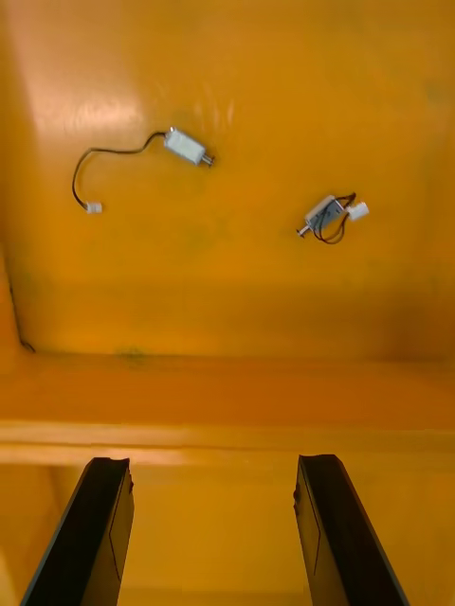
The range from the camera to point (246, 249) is 23.2 centimeters.
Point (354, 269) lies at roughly 23.6 centimeters from the camera.
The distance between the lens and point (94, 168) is 21.4 centimeters.
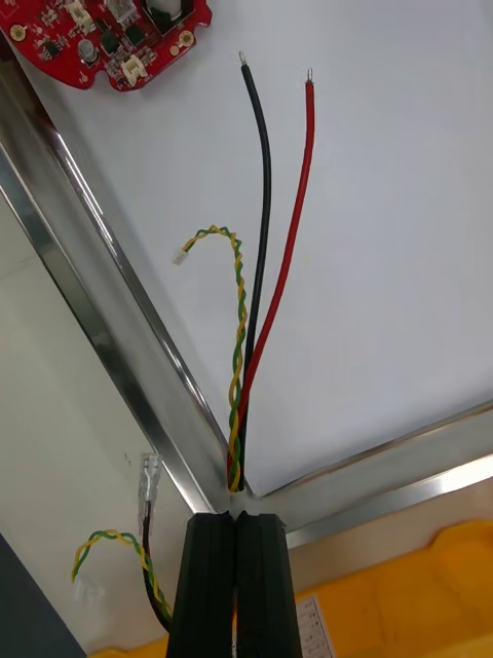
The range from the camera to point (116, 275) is 20.0 centimeters.
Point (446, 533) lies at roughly 22.6 centimeters from the camera.
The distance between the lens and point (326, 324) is 20.1 centimeters.
